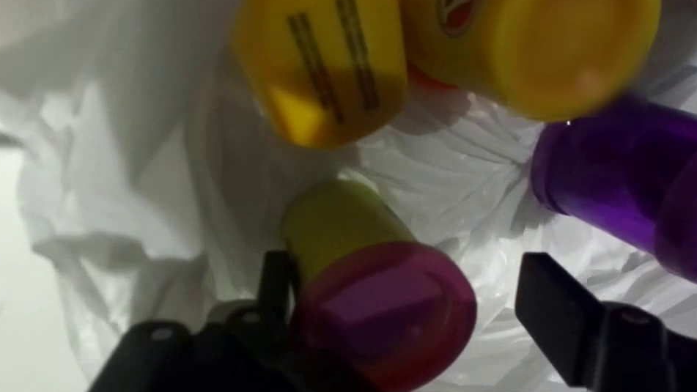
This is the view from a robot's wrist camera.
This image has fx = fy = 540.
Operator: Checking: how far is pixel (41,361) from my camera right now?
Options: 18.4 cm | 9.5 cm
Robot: 18.4 cm
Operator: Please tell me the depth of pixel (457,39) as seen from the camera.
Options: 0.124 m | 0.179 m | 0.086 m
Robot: 0.124 m
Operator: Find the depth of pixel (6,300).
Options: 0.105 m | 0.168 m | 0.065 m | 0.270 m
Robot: 0.168 m
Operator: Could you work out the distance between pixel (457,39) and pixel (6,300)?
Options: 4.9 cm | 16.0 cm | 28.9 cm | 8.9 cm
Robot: 16.0 cm
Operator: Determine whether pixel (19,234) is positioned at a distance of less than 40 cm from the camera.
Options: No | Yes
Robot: Yes
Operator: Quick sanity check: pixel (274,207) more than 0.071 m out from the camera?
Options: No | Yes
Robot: Yes
